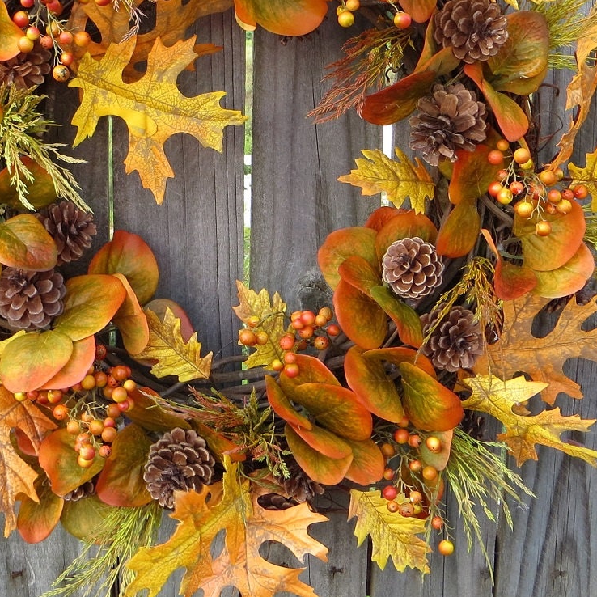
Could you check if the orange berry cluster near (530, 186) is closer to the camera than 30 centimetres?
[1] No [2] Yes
1

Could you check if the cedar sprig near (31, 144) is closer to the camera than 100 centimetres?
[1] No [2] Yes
2

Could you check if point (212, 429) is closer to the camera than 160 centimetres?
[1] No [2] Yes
2

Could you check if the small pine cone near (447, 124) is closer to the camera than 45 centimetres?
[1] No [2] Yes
1

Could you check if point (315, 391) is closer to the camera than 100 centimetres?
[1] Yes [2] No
1

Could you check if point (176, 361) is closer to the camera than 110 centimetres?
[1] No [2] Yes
2

